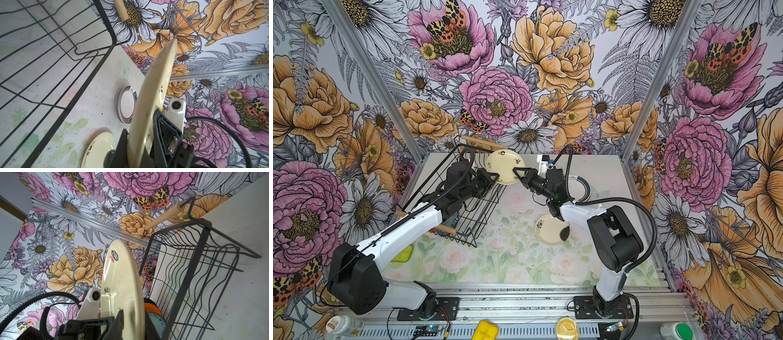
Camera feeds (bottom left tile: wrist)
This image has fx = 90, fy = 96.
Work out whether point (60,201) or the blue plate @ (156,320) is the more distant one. point (60,201)
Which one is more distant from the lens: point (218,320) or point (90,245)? point (90,245)
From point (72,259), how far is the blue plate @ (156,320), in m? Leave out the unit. 0.621
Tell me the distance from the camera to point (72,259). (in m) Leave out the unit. 0.649
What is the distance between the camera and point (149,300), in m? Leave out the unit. 0.450
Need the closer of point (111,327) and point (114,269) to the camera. point (111,327)
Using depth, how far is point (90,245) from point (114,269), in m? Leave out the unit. 0.616
